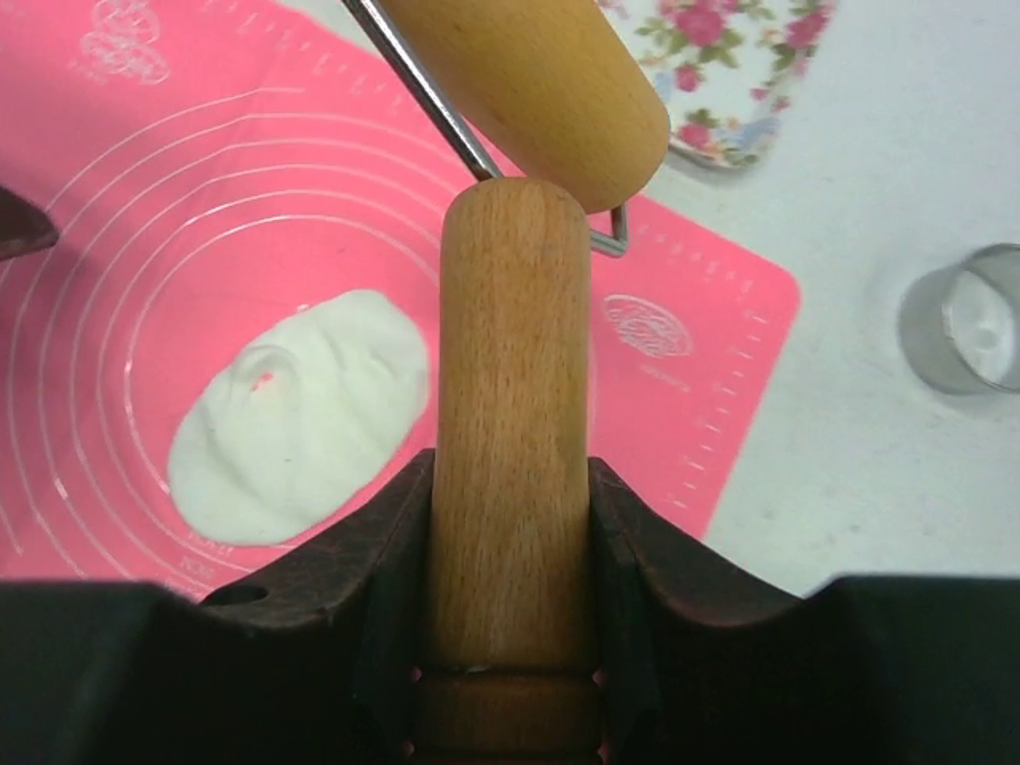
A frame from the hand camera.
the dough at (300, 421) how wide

7.7 centimeters

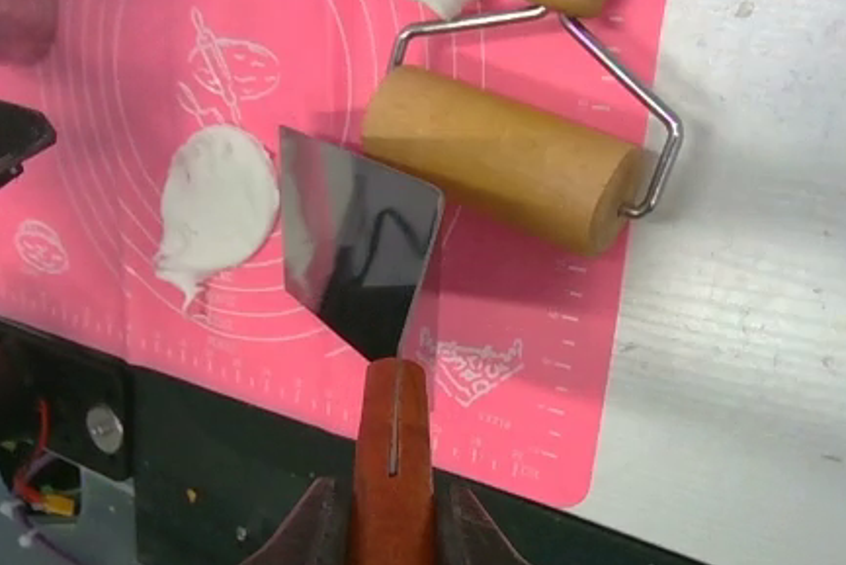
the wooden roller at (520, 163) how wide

3.7 centimeters

